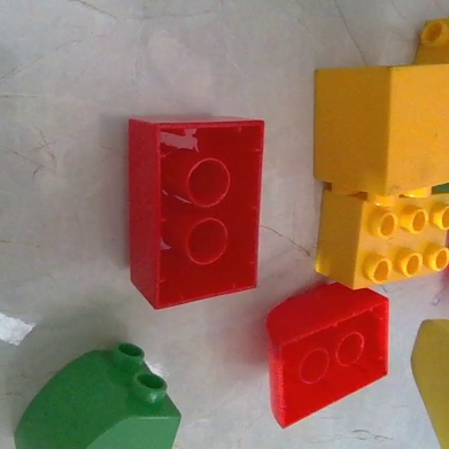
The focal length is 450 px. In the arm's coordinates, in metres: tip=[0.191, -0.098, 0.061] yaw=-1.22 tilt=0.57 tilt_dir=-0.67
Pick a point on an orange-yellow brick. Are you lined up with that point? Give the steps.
Orange-yellow brick: at (369, 245)
Going straight down, the gripper lands at: (128, 289)
Error right in the image: about 0.084 m
Error up in the image: about 0.001 m
Image right, in the arm's axes = (cos(yaw), sin(yaw)) = (cos(-1.22), sin(-1.22)) = (0.344, -0.939)
Image up, in the arm's axes = (-sin(yaw), cos(yaw)) = (0.939, 0.344)
Move = error right * image right + error up * image up = 0.084 * (0.344, -0.939) + 0.001 * (0.939, 0.344) = (0.030, -0.079) m
New position = tip + move = (0.191, -0.098) + (0.030, -0.079) = (0.221, -0.177) m
Length of the move = sqrt(0.030^2 + (-0.079)^2) = 0.085 m
Lined up (within 0.02 m)? 0.085 >= 0.02, so no
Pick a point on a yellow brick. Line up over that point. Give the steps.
Yellow brick: at (385, 118)
Going straight down, the gripper lands at: (128, 289)
Error right in the image: about 0.074 m
Error up in the image: about 0.044 m
Image right, in the arm's axes = (cos(yaw), sin(yaw)) = (cos(-1.22), sin(-1.22)) = (0.344, -0.939)
Image up, in the arm's axes = (-sin(yaw), cos(yaw)) = (0.939, 0.344)
Move = error right * image right + error up * image up = 0.074 * (0.344, -0.939) + 0.044 * (0.939, 0.344) = (0.067, -0.054) m
New position = tip + move = (0.191, -0.098) + (0.067, -0.054) = (0.258, -0.152) m
Length of the move = sqrt(0.067^2 + (-0.054)^2) = 0.086 m
Lined up to begin with (within 0.02 m)? 0.086 >= 0.02, so no
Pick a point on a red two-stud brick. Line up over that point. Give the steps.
Red two-stud brick: at (193, 168)
Going straight down, the gripper lands at: (128, 289)
Error right in the image: about 0.015 m
Error up in the image: about 0.033 m
Image right, in the arm's axes = (cos(yaw), sin(yaw)) = (cos(-1.22), sin(-1.22)) = (0.344, -0.939)
Image up, in the arm's axes = (-sin(yaw), cos(yaw)) = (0.939, 0.344)
Move = error right * image right + error up * image up = 0.015 * (0.344, -0.939) + 0.033 * (0.939, 0.344) = (0.036, -0.003) m
New position = tip + move = (0.191, -0.098) + (0.036, -0.003) = (0.227, -0.101) m
Length of the move = sqrt(0.036^2 + (-0.003)^2) = 0.036 m
Lined up to begin with (within 0.02 m)? 0.036 >= 0.02, so no
